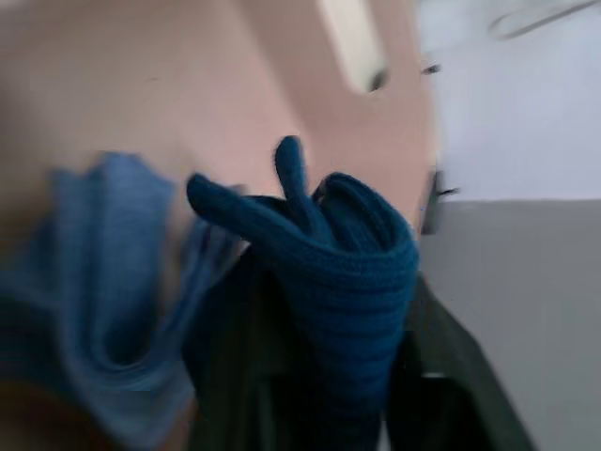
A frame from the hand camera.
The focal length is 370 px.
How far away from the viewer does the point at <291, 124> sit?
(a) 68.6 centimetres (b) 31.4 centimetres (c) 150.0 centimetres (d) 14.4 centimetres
b

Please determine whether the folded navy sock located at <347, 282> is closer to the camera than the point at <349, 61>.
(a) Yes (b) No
a

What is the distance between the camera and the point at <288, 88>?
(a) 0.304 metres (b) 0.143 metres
a

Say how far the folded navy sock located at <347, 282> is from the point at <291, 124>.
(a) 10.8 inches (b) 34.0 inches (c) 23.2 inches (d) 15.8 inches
a

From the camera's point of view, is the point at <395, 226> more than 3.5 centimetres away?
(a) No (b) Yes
b

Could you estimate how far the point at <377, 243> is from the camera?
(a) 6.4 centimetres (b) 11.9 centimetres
a

